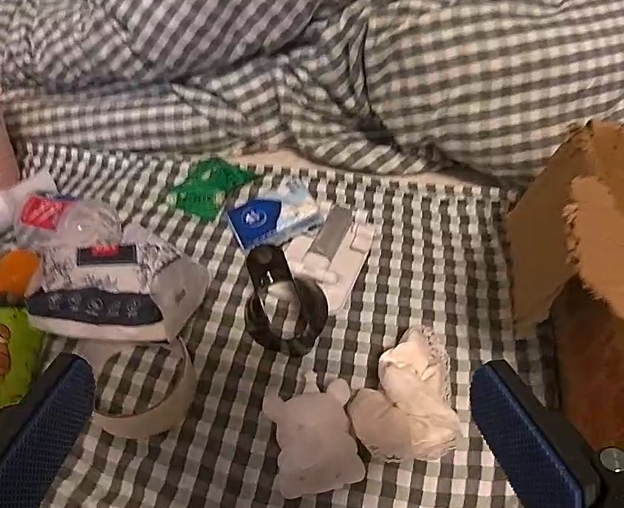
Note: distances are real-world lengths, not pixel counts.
The straight-line distance between the spot at (x=617, y=115) and the spot at (x=52, y=176) is 59.6 centimetres.
The straight-line distance between the spot at (x=341, y=136) and the spot at (x=548, y=57) is 23.2 centimetres.
The straight-line distance between the spot at (x=376, y=265) and the spot at (x=122, y=298) is 20.5 centimetres.
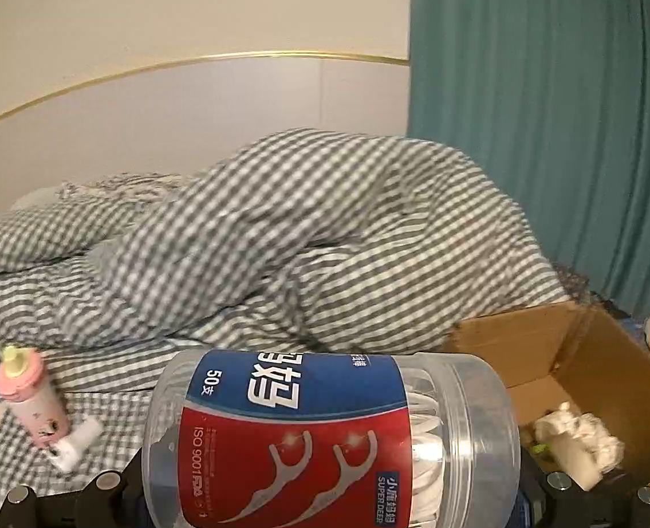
The straight-line distance between the spot at (x=524, y=488) and the spot at (x=497, y=89) is 166.0 centimetres.
The straight-line distance between the spot at (x=305, y=211) and the spot at (x=109, y=87) is 111.7 centimetres.
The straight-line distance between the spot at (x=82, y=207) and the spot at (x=607, y=335) is 87.7 centimetres.
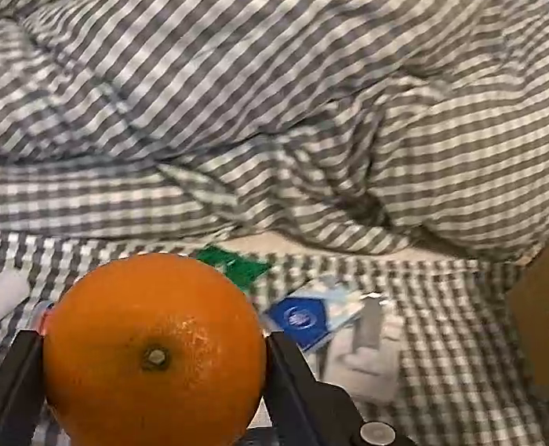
The straight-line distance between the spot at (x=546, y=121) and the spot at (x=3, y=56) is 56.0 centimetres.
The straight-line distance between the spot at (x=56, y=363) and the spot at (x=97, y=42) is 33.3 centimetres.
The straight-line distance between the spot at (x=302, y=301) and the spot at (x=192, y=109) is 18.5 centimetres.
